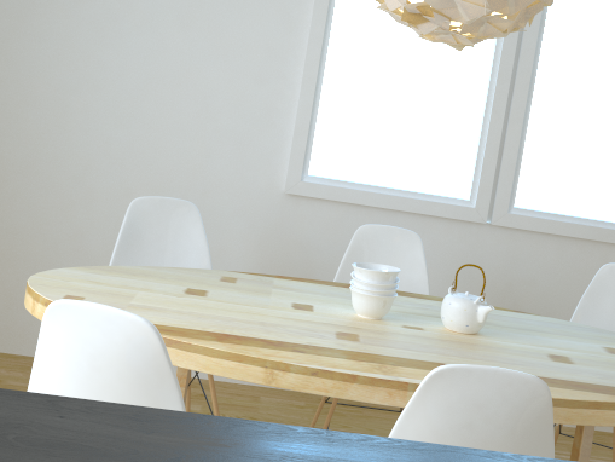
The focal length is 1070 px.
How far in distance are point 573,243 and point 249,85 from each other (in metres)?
1.66

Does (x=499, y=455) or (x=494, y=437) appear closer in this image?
(x=499, y=455)

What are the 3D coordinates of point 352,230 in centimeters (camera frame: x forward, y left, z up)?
(489, -21, 0)

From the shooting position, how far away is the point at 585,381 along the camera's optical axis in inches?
115

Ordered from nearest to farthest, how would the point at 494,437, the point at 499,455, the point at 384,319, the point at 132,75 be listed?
the point at 499,455
the point at 494,437
the point at 384,319
the point at 132,75

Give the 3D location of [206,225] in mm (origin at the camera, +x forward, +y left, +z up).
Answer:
(4893, 450, 27)

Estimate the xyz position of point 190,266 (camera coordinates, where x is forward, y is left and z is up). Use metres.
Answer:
(4.09, 0.43, -0.13)

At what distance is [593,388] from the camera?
9.34 ft

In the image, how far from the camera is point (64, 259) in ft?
16.1

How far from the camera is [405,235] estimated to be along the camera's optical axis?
13.9ft

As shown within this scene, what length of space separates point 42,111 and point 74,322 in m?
2.72

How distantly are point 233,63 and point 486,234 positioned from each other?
138 centimetres

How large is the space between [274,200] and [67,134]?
0.95 meters

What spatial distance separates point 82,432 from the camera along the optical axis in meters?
1.38

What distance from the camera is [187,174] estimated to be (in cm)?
486

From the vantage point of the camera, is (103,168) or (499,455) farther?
(103,168)

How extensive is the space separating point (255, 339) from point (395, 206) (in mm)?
2071

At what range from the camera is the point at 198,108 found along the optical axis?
190 inches

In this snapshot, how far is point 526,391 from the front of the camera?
221 cm

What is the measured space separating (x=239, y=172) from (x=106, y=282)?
5.40ft

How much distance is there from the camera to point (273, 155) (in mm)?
4849

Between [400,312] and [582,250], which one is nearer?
[400,312]

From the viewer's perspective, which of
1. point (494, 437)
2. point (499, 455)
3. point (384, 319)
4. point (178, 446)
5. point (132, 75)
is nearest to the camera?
point (178, 446)
